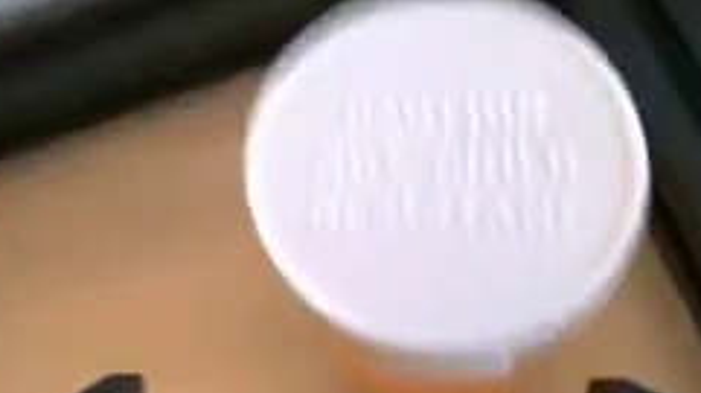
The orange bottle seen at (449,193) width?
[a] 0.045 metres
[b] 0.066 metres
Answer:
[a] 0.045 metres
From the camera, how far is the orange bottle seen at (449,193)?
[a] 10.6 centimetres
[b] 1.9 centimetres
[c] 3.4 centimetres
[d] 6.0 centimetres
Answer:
[a] 10.6 centimetres
